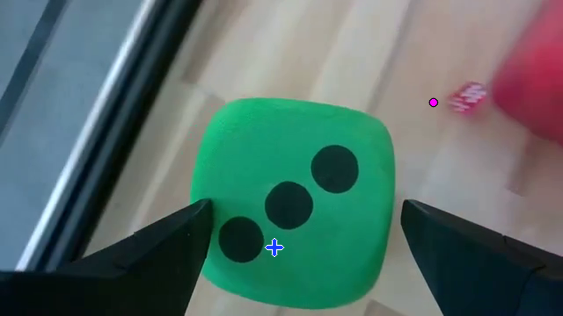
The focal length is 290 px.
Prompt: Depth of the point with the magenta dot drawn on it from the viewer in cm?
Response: 17.3 centimeters

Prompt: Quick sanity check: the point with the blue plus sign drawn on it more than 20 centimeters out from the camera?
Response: no

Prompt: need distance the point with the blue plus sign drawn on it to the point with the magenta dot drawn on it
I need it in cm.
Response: 13.4 centimeters

